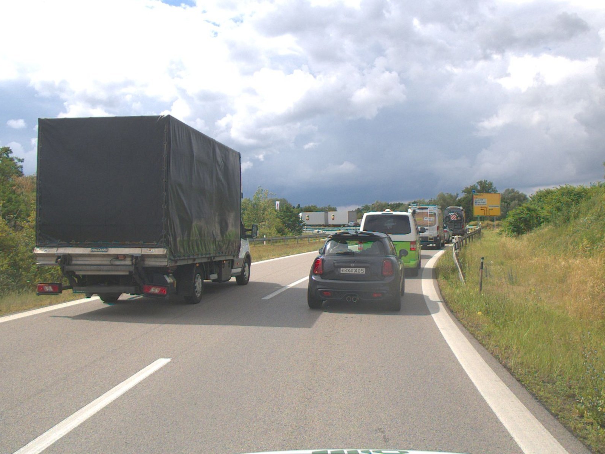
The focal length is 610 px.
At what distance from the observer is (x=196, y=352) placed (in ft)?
24.5

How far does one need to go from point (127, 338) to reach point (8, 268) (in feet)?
43.1

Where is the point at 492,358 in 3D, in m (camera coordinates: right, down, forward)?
(2.24, 1.48, 7.14)

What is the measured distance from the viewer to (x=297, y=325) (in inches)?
378

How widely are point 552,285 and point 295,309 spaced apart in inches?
295

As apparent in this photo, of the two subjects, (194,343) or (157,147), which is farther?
(157,147)

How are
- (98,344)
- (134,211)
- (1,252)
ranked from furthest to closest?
(1,252) → (134,211) → (98,344)

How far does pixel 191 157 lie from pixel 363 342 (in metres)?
4.80

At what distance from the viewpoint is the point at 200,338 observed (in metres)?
8.47

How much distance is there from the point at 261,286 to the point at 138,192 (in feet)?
20.3

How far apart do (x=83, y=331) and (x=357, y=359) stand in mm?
4258

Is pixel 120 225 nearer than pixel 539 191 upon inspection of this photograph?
Yes

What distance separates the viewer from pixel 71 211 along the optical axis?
32.7ft

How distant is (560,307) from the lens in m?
12.5

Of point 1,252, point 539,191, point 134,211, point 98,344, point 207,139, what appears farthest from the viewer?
point 539,191

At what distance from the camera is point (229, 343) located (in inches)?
319

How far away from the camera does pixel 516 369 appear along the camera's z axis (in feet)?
21.8

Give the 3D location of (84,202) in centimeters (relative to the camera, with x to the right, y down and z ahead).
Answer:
(-347, -37, 988)

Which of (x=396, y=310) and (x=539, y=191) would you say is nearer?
(x=396, y=310)

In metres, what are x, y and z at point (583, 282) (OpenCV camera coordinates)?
(6.50, 1.21, 13.88)

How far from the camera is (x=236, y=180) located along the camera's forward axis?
15.1 m

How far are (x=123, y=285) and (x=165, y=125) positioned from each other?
2.91m

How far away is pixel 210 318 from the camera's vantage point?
1024cm
